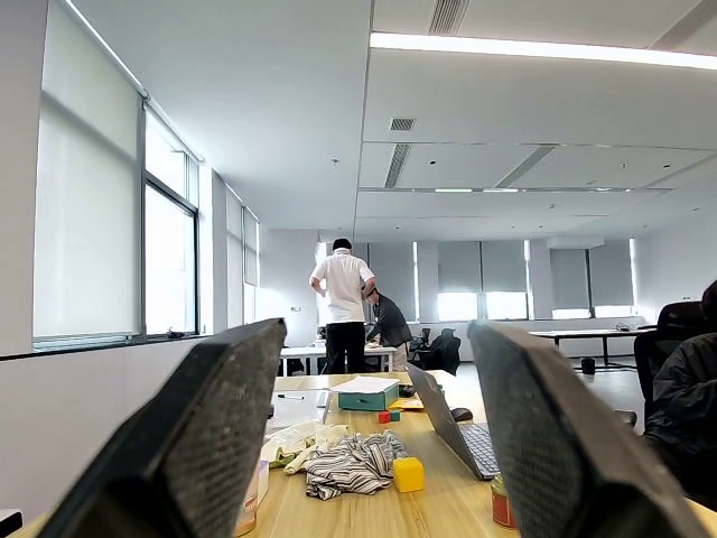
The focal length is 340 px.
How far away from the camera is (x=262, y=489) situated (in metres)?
0.537

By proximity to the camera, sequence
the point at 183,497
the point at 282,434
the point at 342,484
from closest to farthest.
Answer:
the point at 183,497 < the point at 342,484 < the point at 282,434

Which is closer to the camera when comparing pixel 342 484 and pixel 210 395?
pixel 210 395

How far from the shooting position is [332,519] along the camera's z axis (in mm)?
490

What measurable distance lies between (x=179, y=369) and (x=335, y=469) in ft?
1.972

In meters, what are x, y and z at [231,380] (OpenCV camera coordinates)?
(-0.027, 0.017, 0.067)

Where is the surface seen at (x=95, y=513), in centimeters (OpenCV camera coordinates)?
(-3.6, 2.9, 4.4)

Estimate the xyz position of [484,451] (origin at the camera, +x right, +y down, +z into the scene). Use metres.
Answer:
(0.233, 0.314, 0.686)

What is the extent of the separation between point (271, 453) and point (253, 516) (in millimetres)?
182

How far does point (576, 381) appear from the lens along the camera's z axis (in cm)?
6.4

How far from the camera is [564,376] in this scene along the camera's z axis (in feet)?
0.213

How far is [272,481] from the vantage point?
1.916ft

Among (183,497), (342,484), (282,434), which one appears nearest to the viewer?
(183,497)

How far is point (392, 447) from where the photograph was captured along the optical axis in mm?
658

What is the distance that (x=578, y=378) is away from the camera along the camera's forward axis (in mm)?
65

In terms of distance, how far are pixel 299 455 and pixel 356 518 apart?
0.196 meters

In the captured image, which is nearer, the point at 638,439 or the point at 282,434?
the point at 638,439

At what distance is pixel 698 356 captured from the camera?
94.8cm

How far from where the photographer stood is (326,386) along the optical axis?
1.238 meters

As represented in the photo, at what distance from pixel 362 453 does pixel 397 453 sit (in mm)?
65

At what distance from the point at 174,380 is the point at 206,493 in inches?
0.81
